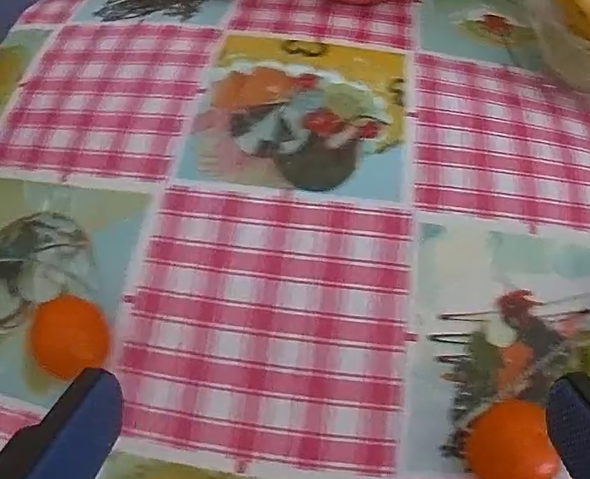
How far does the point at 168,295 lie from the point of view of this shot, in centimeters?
Approximately 23.1cm.
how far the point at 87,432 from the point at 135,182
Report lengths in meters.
About 0.185m, straight-line.
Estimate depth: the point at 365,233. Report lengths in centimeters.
Roughly 24.2cm from the viewpoint.
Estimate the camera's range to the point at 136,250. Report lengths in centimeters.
Looks like 24.2cm.
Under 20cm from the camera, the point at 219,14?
No
